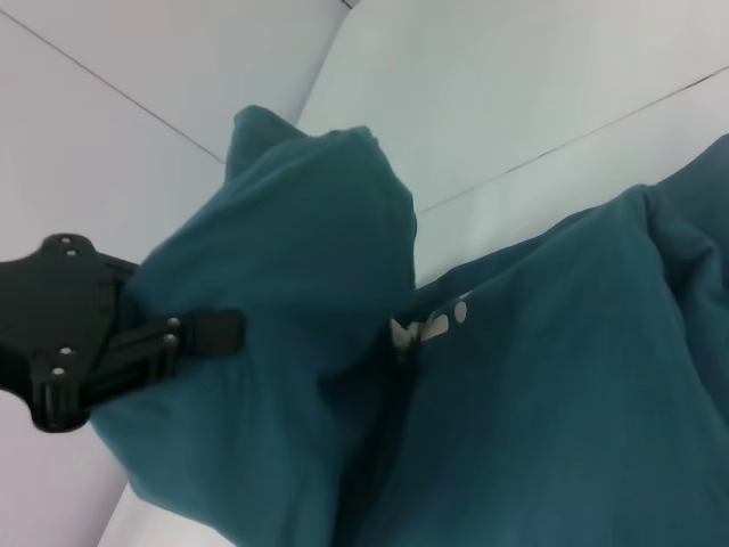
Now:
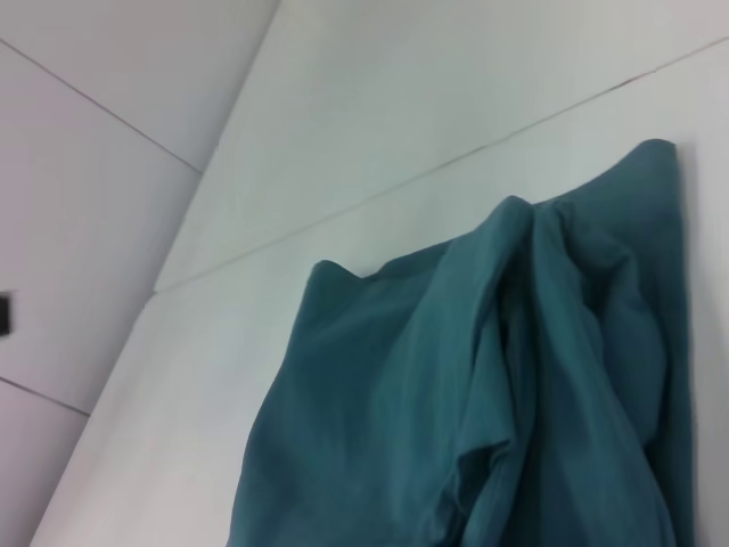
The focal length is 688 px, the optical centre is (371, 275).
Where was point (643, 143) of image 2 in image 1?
[721, 137]
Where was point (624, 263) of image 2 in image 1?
[708, 255]
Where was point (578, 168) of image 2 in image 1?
[654, 164]
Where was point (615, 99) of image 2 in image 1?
[693, 95]
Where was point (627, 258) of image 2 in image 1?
[710, 249]
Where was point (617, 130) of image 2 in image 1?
[696, 125]
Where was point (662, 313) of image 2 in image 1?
out of view
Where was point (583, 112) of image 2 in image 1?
[659, 109]
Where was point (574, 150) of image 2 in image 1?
[650, 147]
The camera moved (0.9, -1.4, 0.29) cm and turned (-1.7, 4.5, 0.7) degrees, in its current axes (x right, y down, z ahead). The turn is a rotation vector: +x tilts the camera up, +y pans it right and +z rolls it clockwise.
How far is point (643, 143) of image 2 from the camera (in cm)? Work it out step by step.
Match in image 1: (721, 137)
Lens distortion: small
Without the rotation = (721, 137) rotated by (1.7, -4.5, -0.7) degrees = (656, 117)
Disparity in y = 117 - 143 = -26 px
Pixels from centre = 117 - 275 = -158 px
Depth = (focal length * move down - pixels from centre * move ahead) / disparity = (688 * (-1.4) - (-158) * 0.29) / (-26) = (-963.2 - (-45.82)) / (-26) = -917.38 / (-26) = 35.3 cm
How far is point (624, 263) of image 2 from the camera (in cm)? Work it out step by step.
Match in image 1: (708, 255)
Lens distortion: small
Without the rotation = (708, 255) rotated by (1.7, -4.5, -0.7) degrees = (643, 232)
Disparity in y = 232 - 263 = -31 px
Pixels from centre = 232 - 275 = -43 px
Depth = (focal length * move down - pixels from centre * move ahead) / disparity = (688 * (-1.4) - (-43) * 0.29) / (-31) = (-963.2 - (-12.47)) / (-31) = -950.73 / (-31) = 30.7 cm
